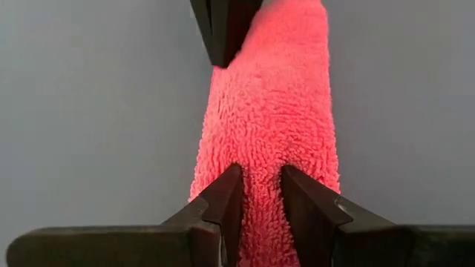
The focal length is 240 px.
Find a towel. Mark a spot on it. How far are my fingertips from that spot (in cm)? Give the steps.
Where the fingertips would meet: pixel (261, 177), depth ~ 11.0 cm
Towel: pixel (269, 126), depth ~ 10.4 cm
Forward = object depth - fingertip depth = 10.4 - 11.0 = -0.6 cm
Right of the fingertips ~ 0.3 cm
Down from the fingertips ~ -2.3 cm
Total distance = sqrt(forward**2 + right**2 + down**2) = sqrt((-0.6)**2 + 0.3**2 + (-2.3)**2) = 2.4 cm
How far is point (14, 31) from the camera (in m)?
0.174
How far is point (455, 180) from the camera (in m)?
0.109
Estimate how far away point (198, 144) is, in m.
0.131
